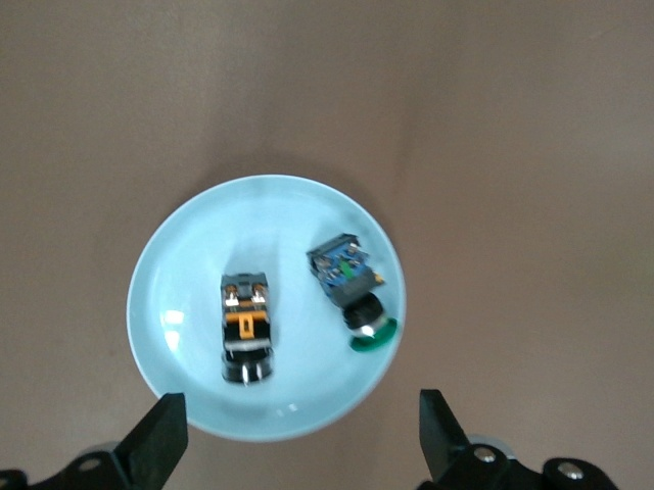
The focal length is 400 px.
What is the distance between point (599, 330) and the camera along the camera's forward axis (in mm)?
359

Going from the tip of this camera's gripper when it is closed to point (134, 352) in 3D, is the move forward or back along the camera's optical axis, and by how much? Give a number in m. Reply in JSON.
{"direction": "forward", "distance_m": 0.082}

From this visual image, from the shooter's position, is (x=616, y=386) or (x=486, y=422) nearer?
(x=486, y=422)

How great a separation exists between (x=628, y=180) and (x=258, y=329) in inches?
13.26

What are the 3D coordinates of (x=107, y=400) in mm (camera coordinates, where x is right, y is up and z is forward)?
(-151, -103, 266)

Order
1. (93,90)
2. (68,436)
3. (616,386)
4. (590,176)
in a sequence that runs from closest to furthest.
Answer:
(93,90) < (68,436) < (590,176) < (616,386)

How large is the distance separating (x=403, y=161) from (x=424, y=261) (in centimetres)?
7.8

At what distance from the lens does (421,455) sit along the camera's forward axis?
1.098ft

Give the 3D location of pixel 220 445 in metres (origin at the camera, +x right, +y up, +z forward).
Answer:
(-0.081, -0.145, 0.291)

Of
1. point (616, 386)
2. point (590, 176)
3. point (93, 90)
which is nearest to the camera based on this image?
point (93, 90)

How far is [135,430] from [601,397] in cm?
41.5

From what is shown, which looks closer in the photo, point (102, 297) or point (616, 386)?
point (102, 297)

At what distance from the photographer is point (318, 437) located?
308 millimetres

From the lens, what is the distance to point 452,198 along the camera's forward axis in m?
0.30

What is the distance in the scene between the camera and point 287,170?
271 millimetres

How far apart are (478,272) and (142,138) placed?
26.3 centimetres

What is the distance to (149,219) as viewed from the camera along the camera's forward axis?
0.836 ft

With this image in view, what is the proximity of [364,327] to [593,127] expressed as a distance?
0.830 ft

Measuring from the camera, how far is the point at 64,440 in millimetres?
264

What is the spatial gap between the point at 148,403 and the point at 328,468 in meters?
0.15

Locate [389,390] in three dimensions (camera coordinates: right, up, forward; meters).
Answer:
(0.048, -0.113, 0.317)

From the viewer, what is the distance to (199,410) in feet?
0.89

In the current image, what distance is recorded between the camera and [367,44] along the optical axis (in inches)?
10.62

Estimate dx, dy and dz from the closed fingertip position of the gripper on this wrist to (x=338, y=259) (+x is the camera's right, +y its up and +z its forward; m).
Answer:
(0.016, 0.055, 0.096)

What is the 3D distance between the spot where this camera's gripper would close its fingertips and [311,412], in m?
0.14

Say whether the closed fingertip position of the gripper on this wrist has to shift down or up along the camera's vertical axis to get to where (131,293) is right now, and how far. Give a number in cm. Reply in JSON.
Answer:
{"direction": "up", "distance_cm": 3.5}

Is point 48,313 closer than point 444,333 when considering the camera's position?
Yes
